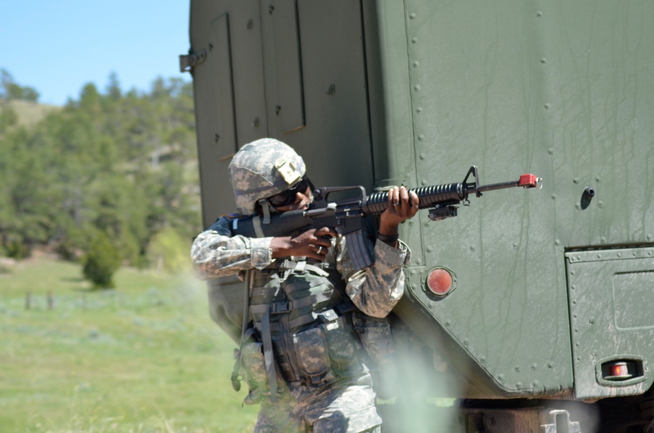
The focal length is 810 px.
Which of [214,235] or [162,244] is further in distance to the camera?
[162,244]

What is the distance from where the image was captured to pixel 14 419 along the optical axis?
10055 mm

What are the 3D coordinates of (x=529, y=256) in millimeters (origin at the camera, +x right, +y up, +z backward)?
(858, -168, -3441)

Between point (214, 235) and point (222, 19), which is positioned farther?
point (222, 19)

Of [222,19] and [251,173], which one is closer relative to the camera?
[251,173]

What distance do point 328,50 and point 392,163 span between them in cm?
68

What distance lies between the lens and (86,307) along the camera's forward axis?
136ft

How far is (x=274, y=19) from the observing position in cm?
411

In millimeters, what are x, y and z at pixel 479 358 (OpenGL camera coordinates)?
(628, -585, -3354)

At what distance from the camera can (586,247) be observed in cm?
354

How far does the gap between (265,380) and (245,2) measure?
2084 millimetres

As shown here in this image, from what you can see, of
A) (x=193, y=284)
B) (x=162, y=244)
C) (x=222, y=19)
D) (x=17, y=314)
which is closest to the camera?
(x=222, y=19)

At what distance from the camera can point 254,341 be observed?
142 inches

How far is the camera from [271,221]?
11.7 feet

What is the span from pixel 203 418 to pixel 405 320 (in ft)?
26.8

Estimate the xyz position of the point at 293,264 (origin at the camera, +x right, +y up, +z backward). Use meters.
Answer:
(-0.15, -0.21, -3.53)

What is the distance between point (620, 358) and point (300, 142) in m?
1.77

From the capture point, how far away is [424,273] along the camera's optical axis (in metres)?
3.33

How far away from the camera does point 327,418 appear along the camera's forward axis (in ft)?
10.9

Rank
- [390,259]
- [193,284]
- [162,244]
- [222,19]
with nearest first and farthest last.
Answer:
[390,259]
[222,19]
[193,284]
[162,244]

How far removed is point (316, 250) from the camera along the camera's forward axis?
11.0 feet

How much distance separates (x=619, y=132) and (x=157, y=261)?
71.6 meters

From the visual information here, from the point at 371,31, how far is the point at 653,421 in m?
2.16
